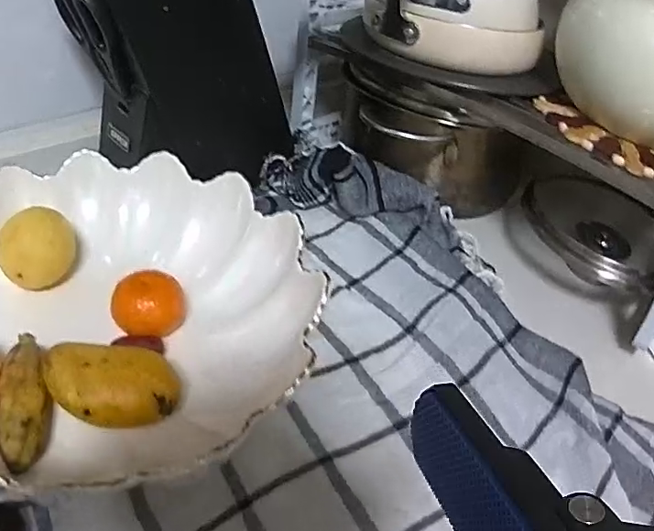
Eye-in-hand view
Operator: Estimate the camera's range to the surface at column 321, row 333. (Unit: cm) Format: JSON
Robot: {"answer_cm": 38.7}
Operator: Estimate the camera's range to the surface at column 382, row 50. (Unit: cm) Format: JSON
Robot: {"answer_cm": 48.0}
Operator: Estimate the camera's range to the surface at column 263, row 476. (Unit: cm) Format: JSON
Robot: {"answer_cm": 29.2}
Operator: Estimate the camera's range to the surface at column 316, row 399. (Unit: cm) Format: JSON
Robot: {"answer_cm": 34.1}
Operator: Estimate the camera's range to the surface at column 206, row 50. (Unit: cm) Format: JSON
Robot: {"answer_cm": 39.3}
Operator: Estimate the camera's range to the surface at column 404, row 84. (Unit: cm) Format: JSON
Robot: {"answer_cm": 46.6}
